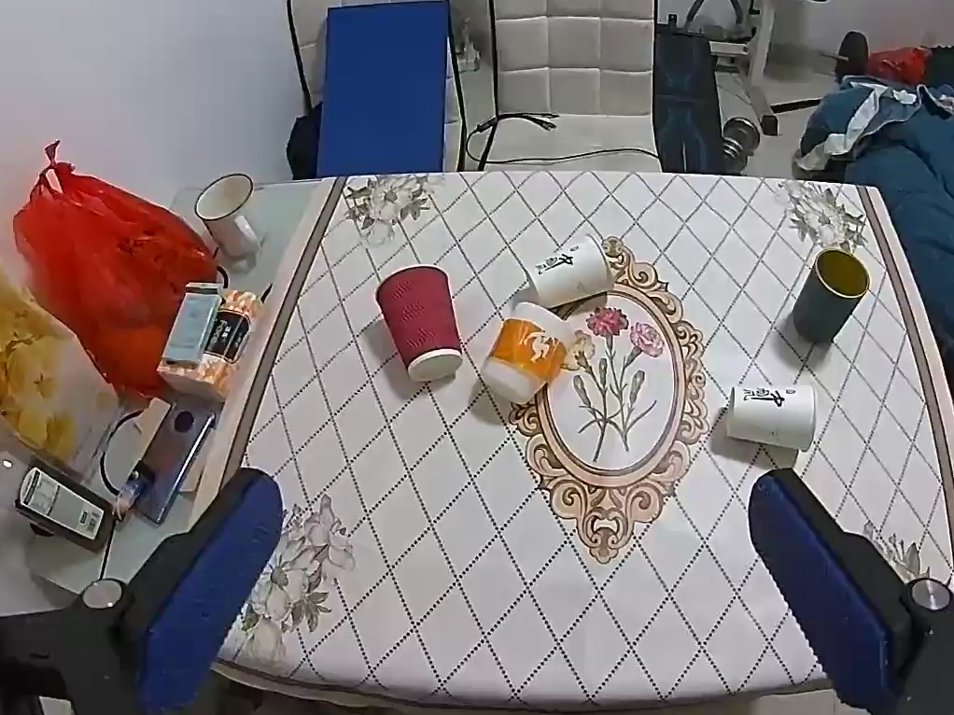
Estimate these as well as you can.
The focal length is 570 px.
Prompt: If this photo were turned upside down, would the red cup at x=416, y=308 show up to the left or right of the white cup at x=219, y=207?
A: right
B: left
Response: B

Prompt: Which direction, left or right, should a viewer glance to move from the red cup at x=416, y=308 over to the white cup at x=219, y=207 in this picture?
A: right
B: left
Response: B

